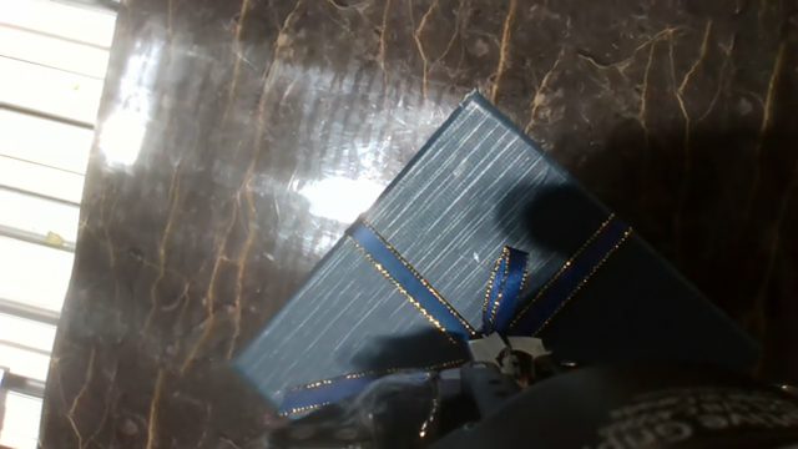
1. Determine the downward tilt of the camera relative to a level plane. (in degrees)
86
